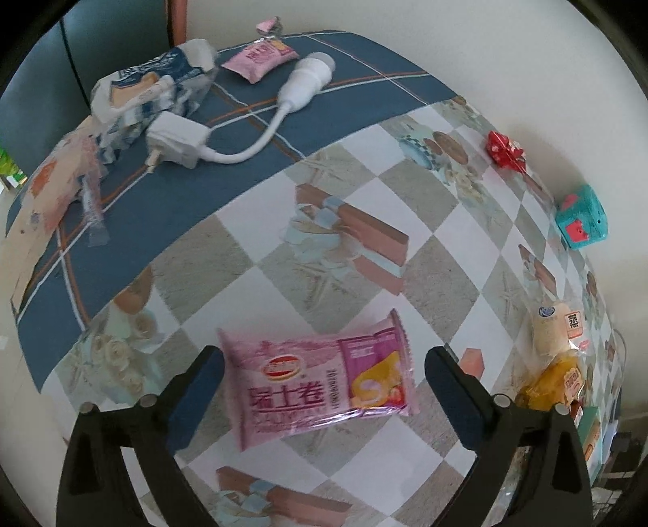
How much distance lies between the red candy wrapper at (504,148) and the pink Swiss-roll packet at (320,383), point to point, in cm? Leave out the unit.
33.4
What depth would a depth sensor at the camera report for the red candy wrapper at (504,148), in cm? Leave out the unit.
22.0
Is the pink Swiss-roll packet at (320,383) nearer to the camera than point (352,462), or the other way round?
pink Swiss-roll packet at (320,383)
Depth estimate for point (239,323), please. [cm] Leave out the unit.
14.0
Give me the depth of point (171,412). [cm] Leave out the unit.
6.0
